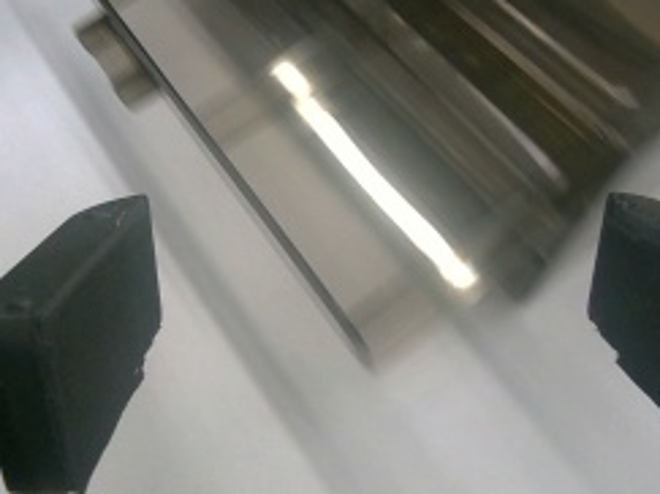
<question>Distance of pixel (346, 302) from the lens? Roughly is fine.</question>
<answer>22 centimetres</answer>
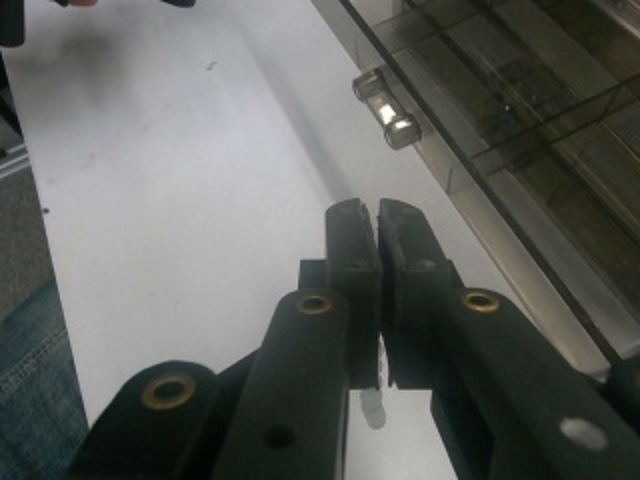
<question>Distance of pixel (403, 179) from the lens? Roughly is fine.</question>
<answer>24 centimetres</answer>
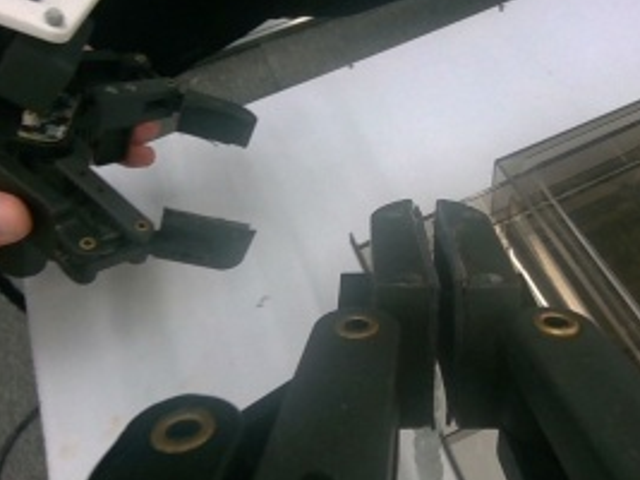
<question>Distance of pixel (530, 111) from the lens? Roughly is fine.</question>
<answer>33 centimetres</answer>
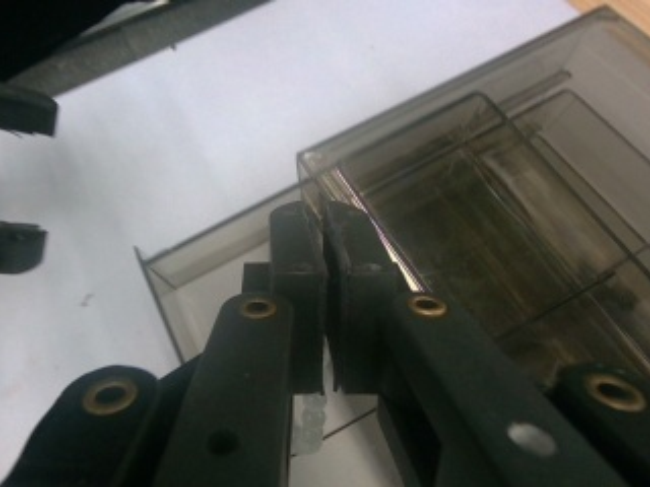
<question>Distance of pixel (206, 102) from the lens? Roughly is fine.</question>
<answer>29 centimetres</answer>
